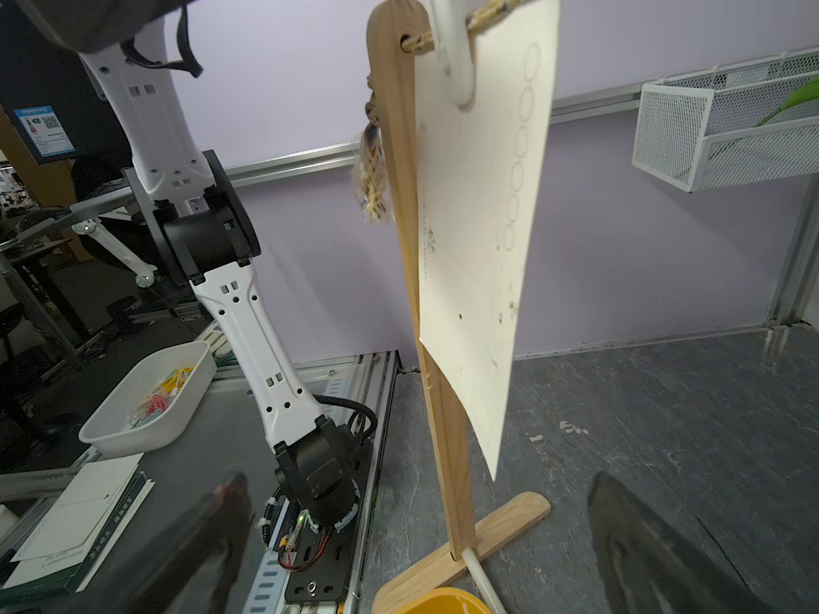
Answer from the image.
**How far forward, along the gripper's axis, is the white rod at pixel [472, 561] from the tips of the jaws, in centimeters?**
14.6

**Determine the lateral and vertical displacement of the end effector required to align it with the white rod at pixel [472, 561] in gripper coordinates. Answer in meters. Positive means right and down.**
+0.058, +0.303

